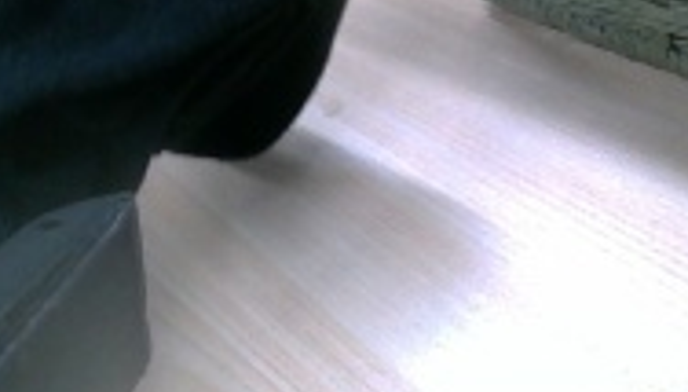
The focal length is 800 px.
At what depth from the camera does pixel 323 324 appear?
177mm

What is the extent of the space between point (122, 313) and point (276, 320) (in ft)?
0.310

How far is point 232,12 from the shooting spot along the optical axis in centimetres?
15.8

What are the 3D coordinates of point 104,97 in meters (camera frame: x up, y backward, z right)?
(0.019, -0.158, -0.046)

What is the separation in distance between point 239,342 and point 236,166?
0.055 m

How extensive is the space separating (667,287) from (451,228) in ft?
0.161

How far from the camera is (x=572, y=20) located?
0.192 m

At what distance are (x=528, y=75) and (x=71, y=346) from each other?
0.146 metres

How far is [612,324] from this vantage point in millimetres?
149

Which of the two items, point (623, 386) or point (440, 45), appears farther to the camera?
point (440, 45)

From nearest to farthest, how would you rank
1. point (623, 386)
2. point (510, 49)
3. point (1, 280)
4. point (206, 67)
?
1. point (1, 280)
2. point (623, 386)
3. point (206, 67)
4. point (510, 49)

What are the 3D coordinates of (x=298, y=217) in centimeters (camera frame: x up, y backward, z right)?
(-0.5, -20.0, -1.1)

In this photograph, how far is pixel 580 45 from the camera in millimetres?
195

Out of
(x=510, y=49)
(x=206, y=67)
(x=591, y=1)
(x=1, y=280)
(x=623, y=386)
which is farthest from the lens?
(x=510, y=49)

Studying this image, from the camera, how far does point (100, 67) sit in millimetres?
156

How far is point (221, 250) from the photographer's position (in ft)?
0.668

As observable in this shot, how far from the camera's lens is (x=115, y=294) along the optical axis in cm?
8.8

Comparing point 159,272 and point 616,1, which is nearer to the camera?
point 616,1

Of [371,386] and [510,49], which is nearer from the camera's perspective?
[371,386]

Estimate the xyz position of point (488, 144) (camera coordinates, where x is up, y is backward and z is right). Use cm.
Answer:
(1.2, -18.9, 3.5)

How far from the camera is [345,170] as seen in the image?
7.99 inches

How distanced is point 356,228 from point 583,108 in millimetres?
61
